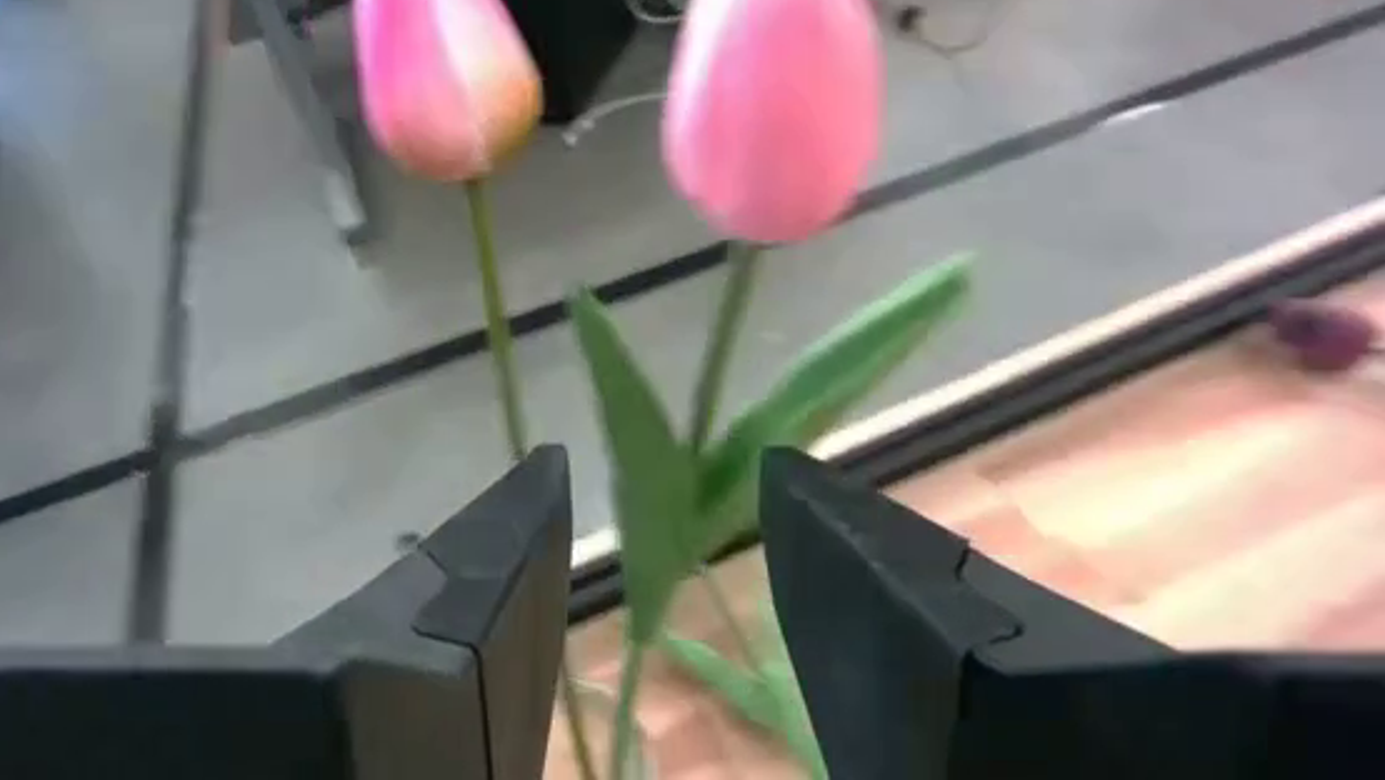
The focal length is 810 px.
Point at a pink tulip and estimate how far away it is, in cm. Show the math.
Position in the image: (451, 88)
Edge pixels: (361, 88), (506, 16)
Apparent size = sqrt((506 - 361)^2 + (88 - 16)^2) = 162 px
Physical size: about 3.1 cm
Distance = focal length * physical size / apparent size = 810 * 3.1 / 162 = 15.5 cm
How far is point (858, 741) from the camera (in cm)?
7.6
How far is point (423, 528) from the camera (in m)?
1.440
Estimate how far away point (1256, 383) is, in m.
0.414
